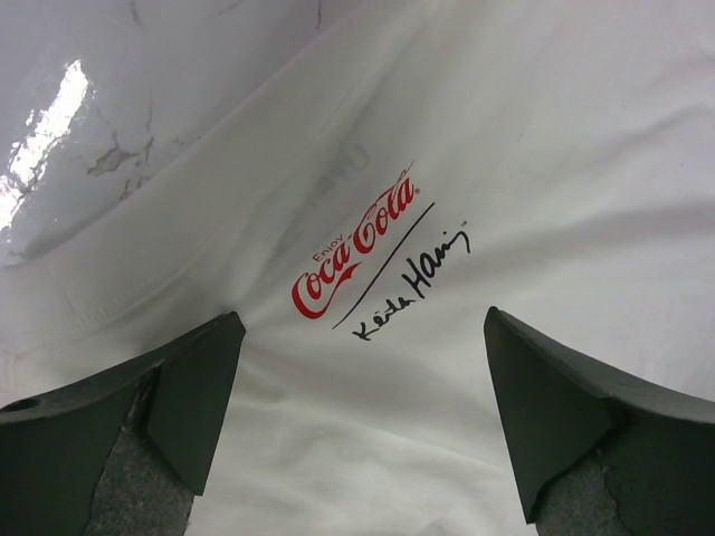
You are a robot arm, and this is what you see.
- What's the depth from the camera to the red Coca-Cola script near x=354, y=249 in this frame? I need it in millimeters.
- Depth: 162 mm.
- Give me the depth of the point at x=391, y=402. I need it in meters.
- Looks like 0.197 m.
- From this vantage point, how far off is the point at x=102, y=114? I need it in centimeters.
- That's 11.8 cm.
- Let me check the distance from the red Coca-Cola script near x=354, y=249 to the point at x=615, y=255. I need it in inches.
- 5.7 in
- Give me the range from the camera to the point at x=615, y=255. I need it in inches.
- The depth is 8.7 in.
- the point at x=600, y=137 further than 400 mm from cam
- Nope
